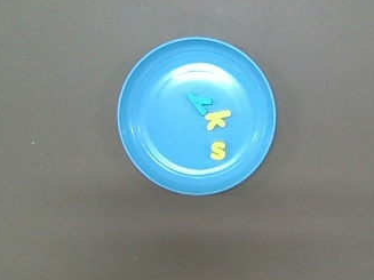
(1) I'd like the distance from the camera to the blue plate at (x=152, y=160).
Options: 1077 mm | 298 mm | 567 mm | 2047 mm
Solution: 567 mm
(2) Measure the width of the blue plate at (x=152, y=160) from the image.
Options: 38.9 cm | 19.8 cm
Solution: 19.8 cm
